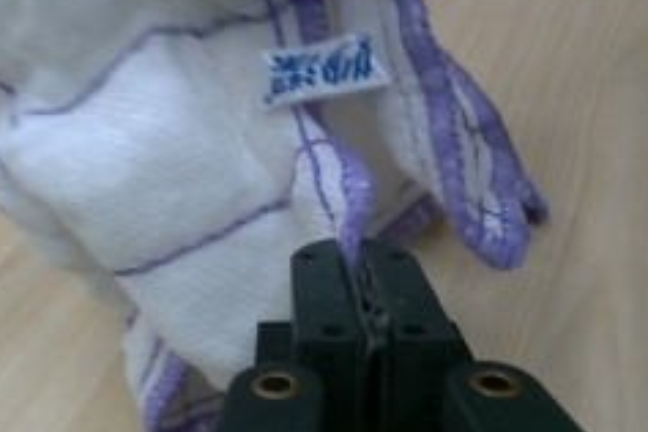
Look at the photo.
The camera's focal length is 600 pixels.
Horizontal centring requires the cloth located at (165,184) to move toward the right.
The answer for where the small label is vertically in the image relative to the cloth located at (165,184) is up.
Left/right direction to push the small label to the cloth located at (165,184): left.
